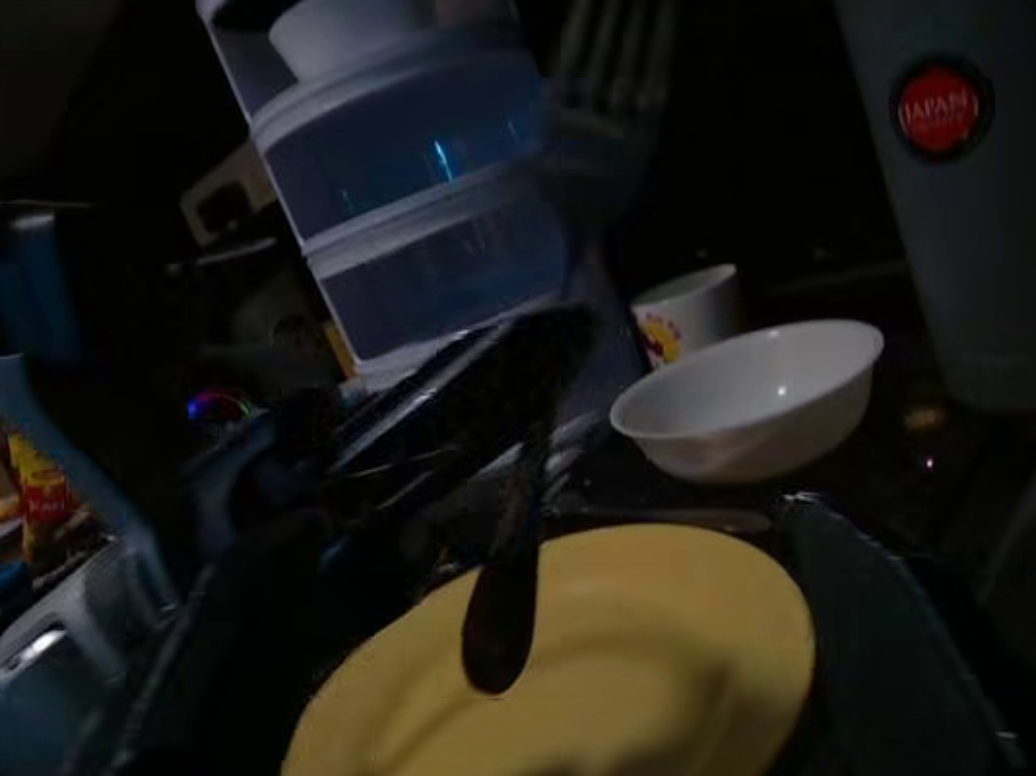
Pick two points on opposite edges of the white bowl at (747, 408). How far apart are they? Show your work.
Physical size ~ 12.4 cm
Endpoints: (639, 445), (871, 368)
Size in the image = sqrt((871 - 639)**2 + (445 - 368)**2) = 244 px
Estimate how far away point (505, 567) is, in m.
0.184
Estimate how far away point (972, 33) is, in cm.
33.2
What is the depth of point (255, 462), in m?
0.184
